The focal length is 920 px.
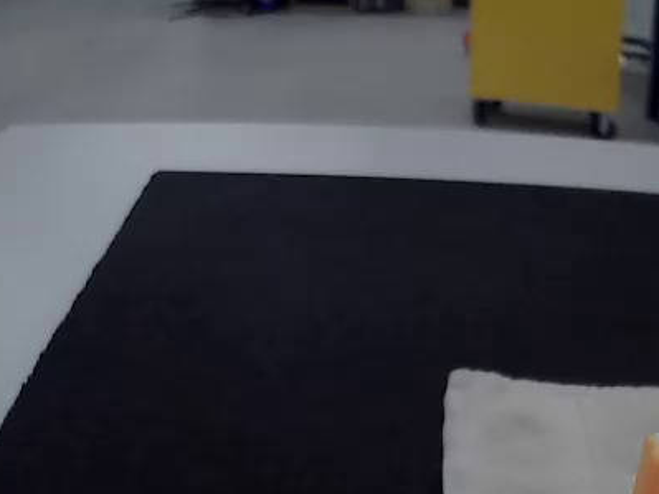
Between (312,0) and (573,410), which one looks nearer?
(573,410)

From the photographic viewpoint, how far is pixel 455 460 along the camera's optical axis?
0.463 m

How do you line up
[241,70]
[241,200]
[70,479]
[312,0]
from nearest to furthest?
1. [70,479]
2. [241,200]
3. [241,70]
4. [312,0]

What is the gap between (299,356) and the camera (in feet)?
1.848

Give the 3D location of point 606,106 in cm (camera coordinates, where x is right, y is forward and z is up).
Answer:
(129.6, 402.6, 66.7)

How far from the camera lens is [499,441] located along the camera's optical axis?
478 mm

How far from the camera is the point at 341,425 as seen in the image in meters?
0.493

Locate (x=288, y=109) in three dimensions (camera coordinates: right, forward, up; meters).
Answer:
(-0.189, 4.215, 0.640)

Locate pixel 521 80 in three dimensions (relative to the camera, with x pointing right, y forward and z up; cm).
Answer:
(90.1, 413.5, 79.0)

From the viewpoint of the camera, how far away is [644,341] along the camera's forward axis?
1.932 feet

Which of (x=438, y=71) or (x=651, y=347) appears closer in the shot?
(x=651, y=347)

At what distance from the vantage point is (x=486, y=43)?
412.7cm

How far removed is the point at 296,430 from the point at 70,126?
0.701m

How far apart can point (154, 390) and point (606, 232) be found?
445 mm

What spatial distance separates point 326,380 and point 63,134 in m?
0.630

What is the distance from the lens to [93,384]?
1.719 ft

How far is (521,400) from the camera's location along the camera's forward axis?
518 mm

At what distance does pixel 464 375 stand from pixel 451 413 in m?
0.043

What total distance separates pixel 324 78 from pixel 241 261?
4291 millimetres

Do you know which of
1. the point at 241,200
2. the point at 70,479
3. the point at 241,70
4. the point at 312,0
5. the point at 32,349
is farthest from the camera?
the point at 312,0

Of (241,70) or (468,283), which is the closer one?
(468,283)

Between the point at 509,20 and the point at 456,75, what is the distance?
1.034 metres

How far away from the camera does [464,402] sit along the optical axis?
51.7 cm
